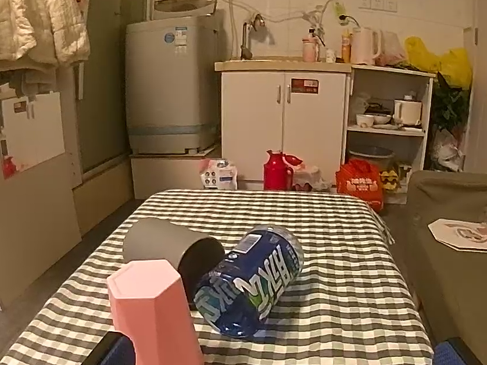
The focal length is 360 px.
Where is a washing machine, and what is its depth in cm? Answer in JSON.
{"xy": [174, 50], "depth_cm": 170.4}
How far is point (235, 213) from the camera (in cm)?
56.9
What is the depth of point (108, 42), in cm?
162.3
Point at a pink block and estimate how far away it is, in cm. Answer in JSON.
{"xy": [145, 292], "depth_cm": 21.2}
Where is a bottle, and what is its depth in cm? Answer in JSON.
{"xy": [239, 292], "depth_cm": 28.4}
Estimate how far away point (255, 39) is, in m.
2.116
